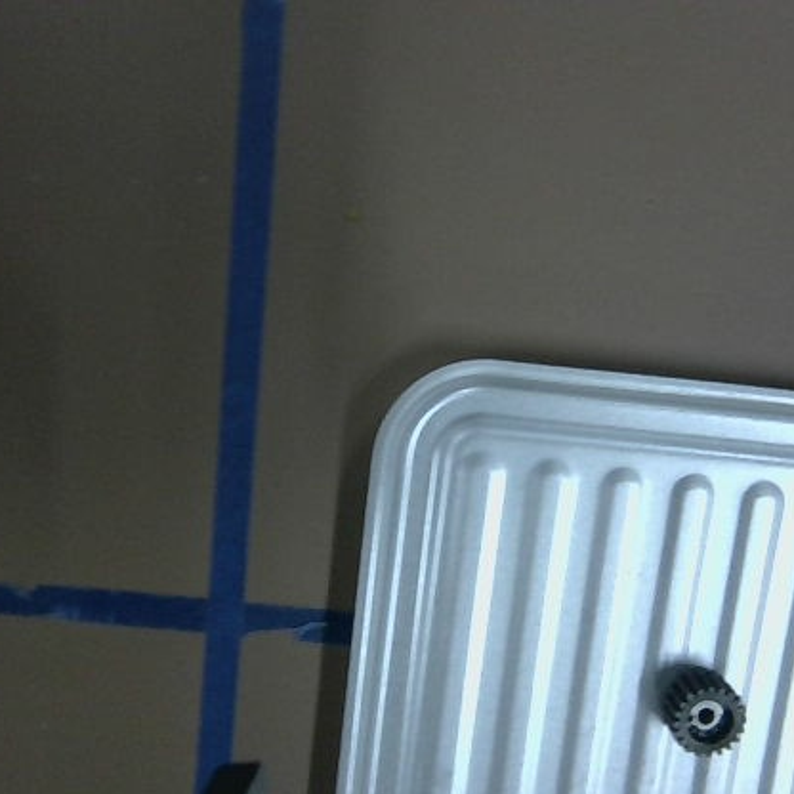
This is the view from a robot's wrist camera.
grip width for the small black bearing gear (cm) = 2.0
